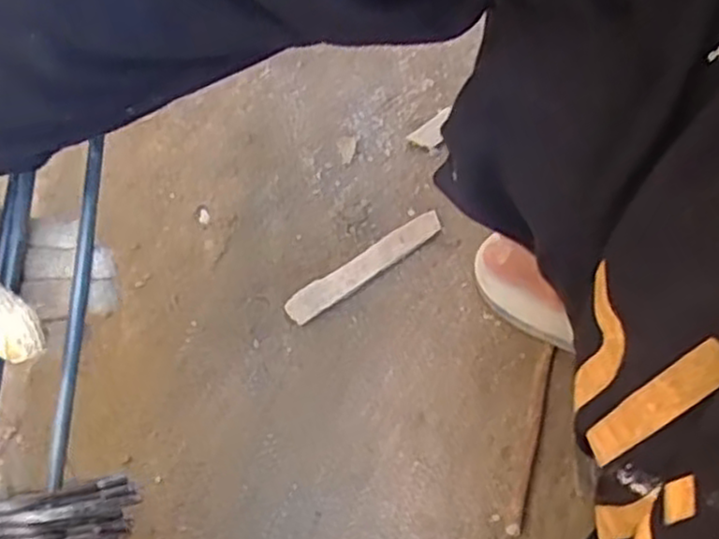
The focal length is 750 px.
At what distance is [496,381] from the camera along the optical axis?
0.576 m

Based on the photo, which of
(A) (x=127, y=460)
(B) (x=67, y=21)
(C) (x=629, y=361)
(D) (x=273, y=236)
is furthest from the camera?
(D) (x=273, y=236)

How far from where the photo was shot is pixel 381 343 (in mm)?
587

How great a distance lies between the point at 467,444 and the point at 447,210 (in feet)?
0.627

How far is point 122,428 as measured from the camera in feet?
1.855

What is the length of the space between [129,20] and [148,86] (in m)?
0.038

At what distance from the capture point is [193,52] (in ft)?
1.043

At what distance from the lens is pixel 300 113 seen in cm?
63.9

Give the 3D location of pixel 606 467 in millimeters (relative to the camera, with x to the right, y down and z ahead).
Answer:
(91, 73, 277)

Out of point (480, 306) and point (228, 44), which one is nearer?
point (228, 44)

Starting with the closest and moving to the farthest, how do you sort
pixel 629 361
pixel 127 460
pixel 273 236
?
1. pixel 629 361
2. pixel 127 460
3. pixel 273 236

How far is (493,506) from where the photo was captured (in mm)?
546

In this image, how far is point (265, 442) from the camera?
562mm

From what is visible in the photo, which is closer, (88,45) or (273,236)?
(88,45)

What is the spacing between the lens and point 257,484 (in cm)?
55.2

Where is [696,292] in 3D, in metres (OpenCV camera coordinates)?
(0.100, 0.007, 0.223)

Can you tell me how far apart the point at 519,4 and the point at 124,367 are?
0.443 metres

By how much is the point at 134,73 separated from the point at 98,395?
0.324m

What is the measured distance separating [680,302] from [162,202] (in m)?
0.486

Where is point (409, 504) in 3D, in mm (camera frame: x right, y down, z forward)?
(37, 172, 548)

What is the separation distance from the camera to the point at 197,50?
316mm

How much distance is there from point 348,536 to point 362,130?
12.93 inches
